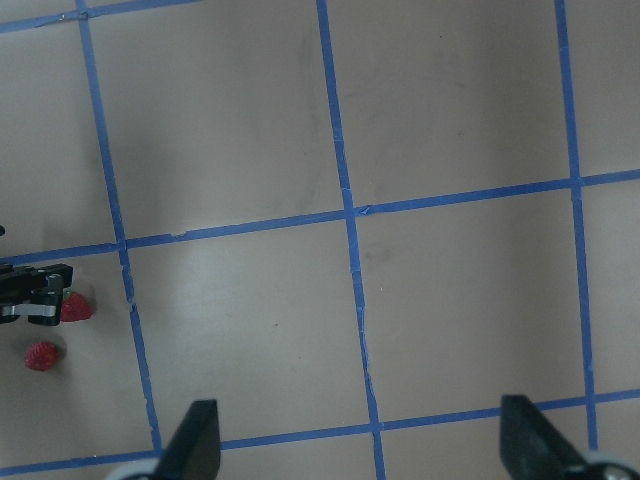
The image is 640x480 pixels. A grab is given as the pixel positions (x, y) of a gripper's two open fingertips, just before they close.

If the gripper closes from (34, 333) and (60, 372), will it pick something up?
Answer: Yes

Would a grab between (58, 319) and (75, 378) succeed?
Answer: No

